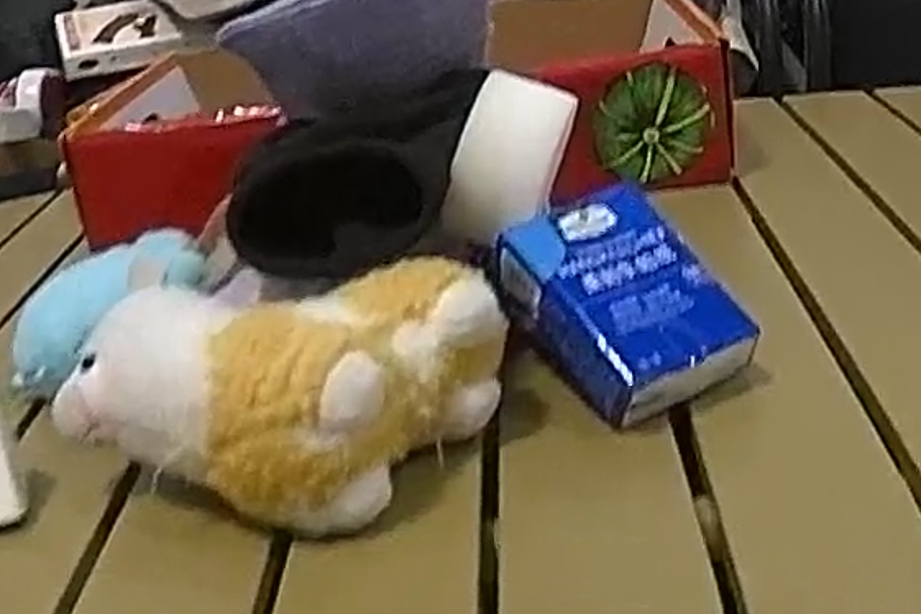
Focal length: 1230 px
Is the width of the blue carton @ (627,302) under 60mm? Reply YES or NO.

NO

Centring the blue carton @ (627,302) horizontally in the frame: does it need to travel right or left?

Left

